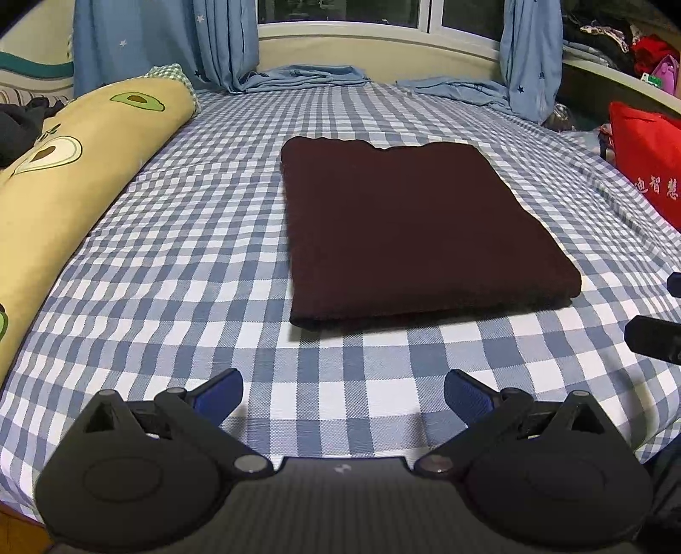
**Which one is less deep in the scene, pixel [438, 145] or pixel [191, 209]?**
pixel [191, 209]

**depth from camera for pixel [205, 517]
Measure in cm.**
4.1

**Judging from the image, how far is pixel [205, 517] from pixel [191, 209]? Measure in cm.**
39.3

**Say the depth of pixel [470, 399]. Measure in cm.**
11.4

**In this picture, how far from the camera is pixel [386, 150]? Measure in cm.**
41.7

